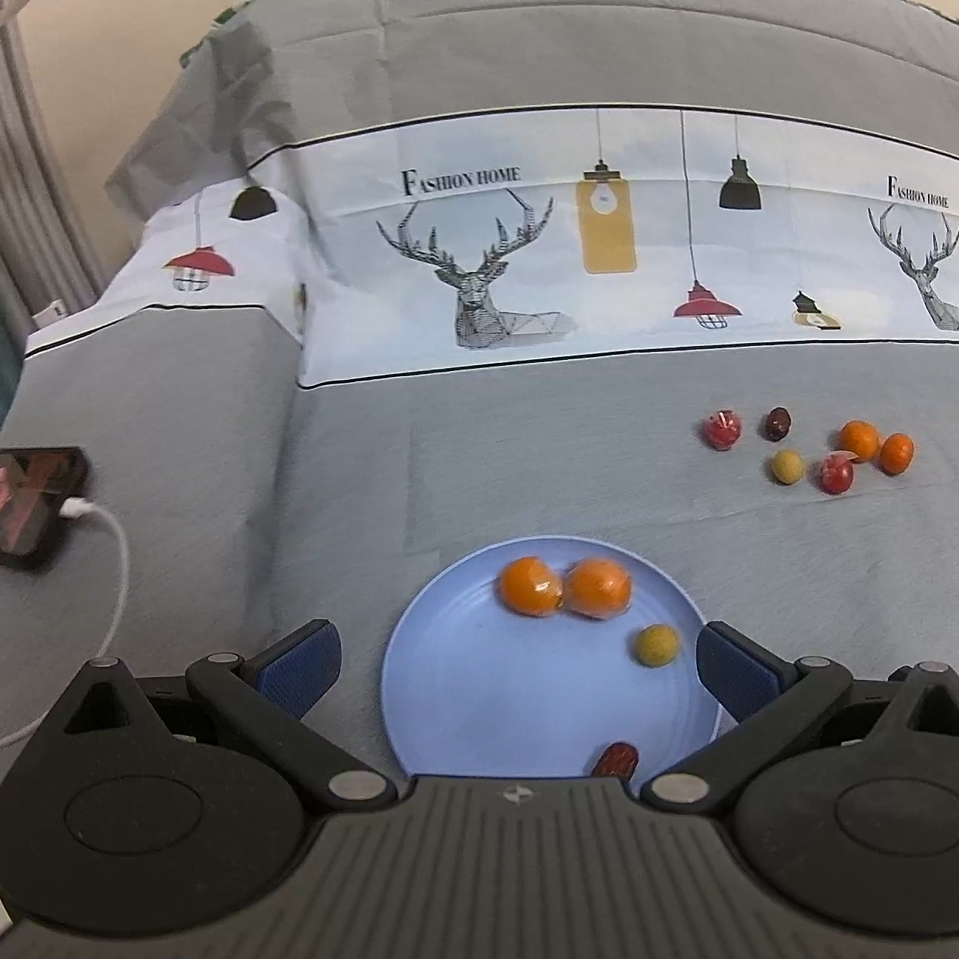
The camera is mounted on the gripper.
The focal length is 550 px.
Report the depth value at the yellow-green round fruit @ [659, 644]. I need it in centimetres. Roughly 31.8 cm.
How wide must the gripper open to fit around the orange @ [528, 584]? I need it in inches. I'd estimate 1.6 in.
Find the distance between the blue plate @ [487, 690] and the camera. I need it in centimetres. The camera is 31.9 cm from the blue plate @ [487, 690].
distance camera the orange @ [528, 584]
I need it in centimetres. The depth is 33.8 cm.
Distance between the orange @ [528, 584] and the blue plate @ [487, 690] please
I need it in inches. I get 2.8 in.
